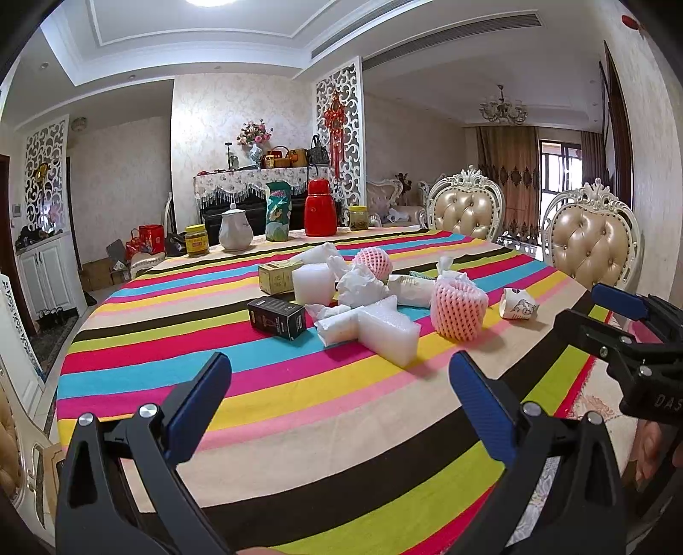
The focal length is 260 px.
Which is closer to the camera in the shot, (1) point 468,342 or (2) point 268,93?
(1) point 468,342

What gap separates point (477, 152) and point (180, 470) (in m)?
6.461

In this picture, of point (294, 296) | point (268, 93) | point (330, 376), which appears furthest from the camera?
point (268, 93)

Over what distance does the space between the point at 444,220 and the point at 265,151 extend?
222.9cm

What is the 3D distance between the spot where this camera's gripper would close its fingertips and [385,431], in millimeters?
130

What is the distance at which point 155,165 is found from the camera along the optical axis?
2706 mm

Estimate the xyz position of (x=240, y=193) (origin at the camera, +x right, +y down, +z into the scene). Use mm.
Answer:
(-1010, -889, 2421)

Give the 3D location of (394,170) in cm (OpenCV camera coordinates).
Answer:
(86.3, -178.1, 393.5)

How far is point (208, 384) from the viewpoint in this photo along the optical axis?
3.49 inches

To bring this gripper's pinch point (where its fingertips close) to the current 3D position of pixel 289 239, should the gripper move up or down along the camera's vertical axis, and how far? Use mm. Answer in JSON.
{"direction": "up", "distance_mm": 203}

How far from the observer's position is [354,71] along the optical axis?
86.00 inches

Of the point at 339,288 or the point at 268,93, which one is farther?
the point at 268,93

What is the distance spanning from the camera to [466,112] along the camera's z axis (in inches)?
160.22

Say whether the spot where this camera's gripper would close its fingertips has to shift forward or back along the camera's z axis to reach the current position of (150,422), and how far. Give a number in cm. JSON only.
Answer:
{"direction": "back", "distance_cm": 7.3}

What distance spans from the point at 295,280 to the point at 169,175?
11.893 ft

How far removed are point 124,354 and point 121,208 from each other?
3.701 metres

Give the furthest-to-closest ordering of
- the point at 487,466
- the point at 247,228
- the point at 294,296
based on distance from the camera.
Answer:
the point at 247,228 → the point at 294,296 → the point at 487,466

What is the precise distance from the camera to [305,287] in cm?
44.4

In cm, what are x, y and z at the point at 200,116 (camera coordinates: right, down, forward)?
(-154.4, -181.2, 217.9)

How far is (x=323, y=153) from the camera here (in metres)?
2.849

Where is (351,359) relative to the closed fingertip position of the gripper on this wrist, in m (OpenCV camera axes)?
(0.013, 0.061, 0.183)

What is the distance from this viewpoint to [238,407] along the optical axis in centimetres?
23.2

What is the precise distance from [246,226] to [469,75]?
3789 millimetres

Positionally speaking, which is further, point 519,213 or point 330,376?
point 519,213

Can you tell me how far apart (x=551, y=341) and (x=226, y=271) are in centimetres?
73.7

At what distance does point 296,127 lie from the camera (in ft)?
9.335

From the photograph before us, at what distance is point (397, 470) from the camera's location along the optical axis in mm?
165
